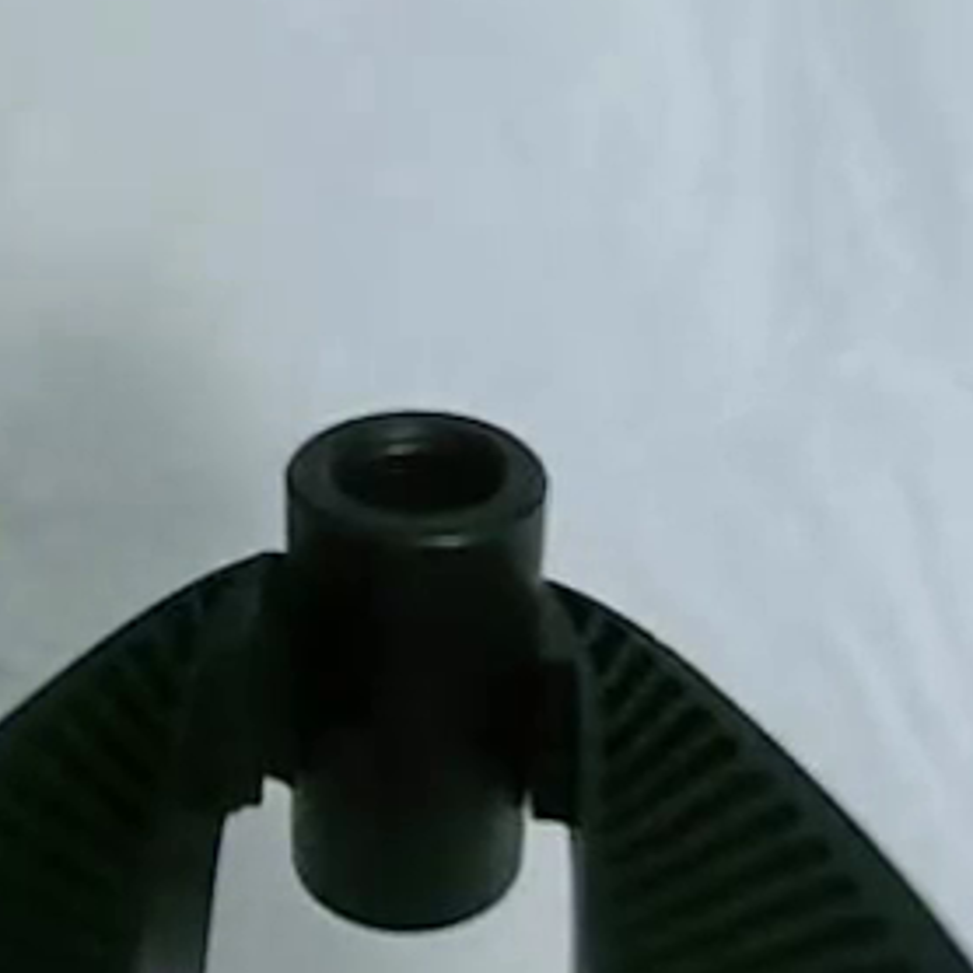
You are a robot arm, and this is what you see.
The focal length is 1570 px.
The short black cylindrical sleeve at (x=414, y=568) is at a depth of 11.9 cm.
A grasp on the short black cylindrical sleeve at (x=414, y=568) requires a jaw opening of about 2.0 cm.
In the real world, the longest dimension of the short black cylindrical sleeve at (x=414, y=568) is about 4.4 cm.
